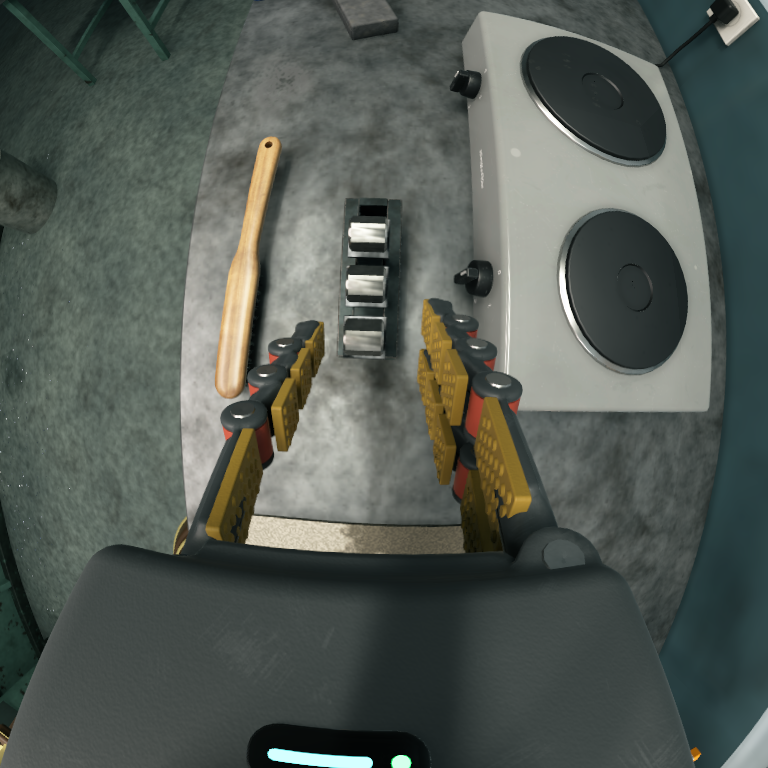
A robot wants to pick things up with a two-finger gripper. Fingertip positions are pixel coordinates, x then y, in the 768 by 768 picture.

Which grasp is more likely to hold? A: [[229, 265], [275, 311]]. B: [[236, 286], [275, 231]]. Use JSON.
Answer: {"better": "A", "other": "finger_hits_object"}

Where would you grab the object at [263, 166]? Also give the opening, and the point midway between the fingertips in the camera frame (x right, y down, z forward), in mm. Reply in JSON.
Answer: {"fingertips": [[218, 272], [287, 258]], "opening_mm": 75, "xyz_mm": [-133, -119, 353]}

